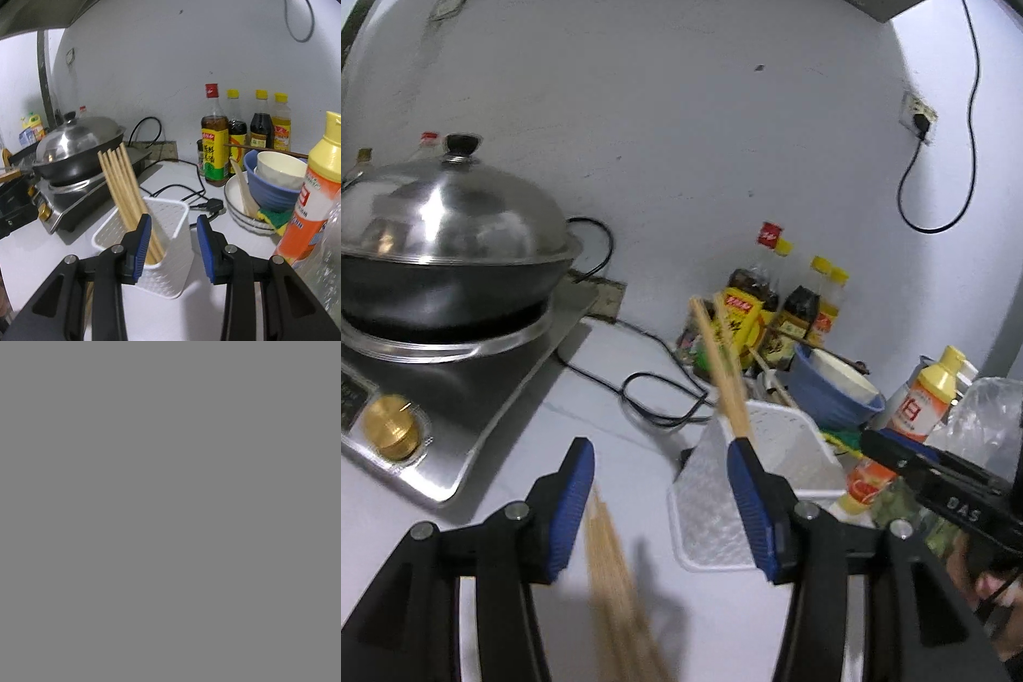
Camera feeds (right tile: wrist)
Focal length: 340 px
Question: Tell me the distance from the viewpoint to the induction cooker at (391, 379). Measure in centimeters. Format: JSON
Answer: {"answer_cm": 18.8}

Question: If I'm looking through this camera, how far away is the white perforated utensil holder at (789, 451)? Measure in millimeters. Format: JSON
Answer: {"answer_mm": 296}

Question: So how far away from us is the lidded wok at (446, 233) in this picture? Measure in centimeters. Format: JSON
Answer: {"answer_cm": 20.3}

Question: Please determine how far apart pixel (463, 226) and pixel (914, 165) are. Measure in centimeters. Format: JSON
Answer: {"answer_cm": 74.6}

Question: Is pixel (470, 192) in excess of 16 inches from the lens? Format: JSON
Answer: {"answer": false}

